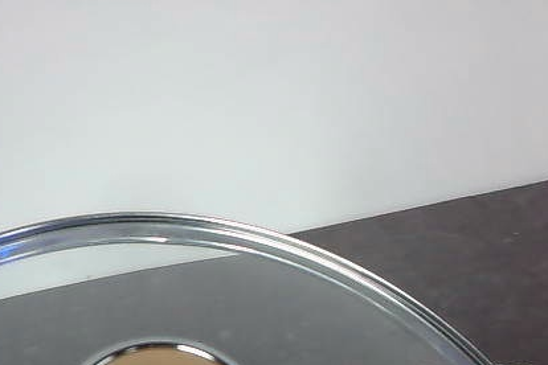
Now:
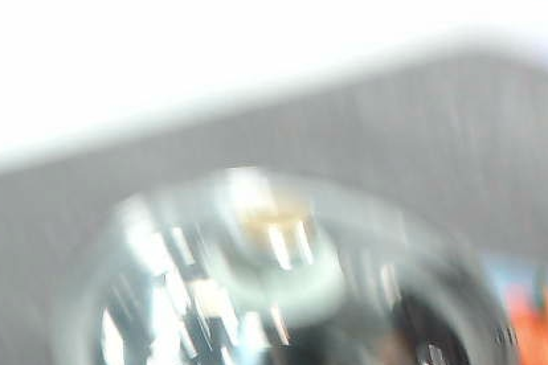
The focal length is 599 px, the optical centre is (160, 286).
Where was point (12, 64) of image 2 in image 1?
[287, 174]
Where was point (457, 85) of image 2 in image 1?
out of view
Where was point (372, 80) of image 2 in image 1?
out of view
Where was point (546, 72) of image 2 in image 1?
out of view
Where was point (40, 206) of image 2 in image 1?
[300, 309]
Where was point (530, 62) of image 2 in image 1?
out of view
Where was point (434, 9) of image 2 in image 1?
out of view
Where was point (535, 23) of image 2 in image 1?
out of view
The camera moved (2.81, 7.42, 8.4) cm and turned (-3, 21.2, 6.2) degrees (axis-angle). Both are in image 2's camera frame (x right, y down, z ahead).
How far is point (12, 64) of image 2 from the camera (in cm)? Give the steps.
Match in image 1: (287, 174)
Lens distortion: small
Corrected for the turn = (287, 174) rotated by (3, -21.2, -6.2) degrees = (48, 141)
Parallax in y = 141 - 64 = 77 px
Pixels from centre = 141 - 286 = -145 px
Depth = (focal length · move down - pixels from centre · move ahead) / parallax = (599 · 7.42 - (-145) · 8.4) / 77 = (4444.58 - (-1218)) / 77 = 5662.58 / 77 = 73.5 cm
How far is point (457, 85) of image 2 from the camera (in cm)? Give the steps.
Match in image 1: out of view, so can't triangulate
Depth ≈ 84.5 cm
